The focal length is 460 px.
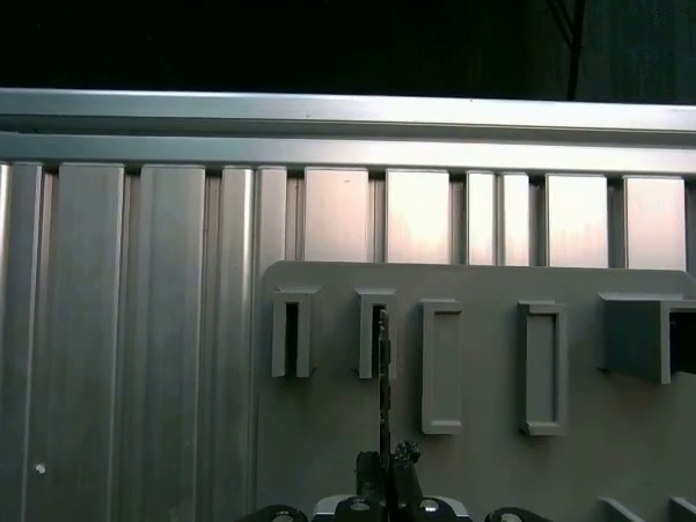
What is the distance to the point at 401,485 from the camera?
12.4 cm

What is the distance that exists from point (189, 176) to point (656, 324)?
0.212 m

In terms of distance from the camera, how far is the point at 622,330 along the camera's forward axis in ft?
0.656

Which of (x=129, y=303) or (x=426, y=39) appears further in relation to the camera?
(x=426, y=39)

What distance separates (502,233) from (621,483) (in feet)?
0.425

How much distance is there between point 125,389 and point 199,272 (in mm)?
64

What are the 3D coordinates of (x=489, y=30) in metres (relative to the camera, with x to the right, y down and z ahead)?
(0.322, -0.526, 1.051)

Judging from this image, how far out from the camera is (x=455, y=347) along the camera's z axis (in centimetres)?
20.4

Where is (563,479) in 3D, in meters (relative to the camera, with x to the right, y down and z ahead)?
(0.100, 0.102, 0.209)

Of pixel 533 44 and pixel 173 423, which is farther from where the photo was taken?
pixel 533 44

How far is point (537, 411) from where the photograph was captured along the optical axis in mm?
202

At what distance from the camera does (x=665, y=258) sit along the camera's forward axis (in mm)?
224

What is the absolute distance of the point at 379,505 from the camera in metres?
0.112

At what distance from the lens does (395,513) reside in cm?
11.7

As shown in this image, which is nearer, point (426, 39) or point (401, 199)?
point (401, 199)

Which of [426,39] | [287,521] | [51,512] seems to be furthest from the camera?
[426,39]

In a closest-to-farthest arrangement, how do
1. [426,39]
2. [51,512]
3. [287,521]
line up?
[287,521] → [51,512] → [426,39]

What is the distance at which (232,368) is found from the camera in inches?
8.41

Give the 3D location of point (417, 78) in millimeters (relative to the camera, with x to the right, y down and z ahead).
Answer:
(156, -410, 1036)

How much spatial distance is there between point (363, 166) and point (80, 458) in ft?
0.626

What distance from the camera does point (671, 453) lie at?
0.694 ft

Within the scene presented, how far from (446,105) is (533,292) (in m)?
0.098

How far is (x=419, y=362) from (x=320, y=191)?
9.2 centimetres
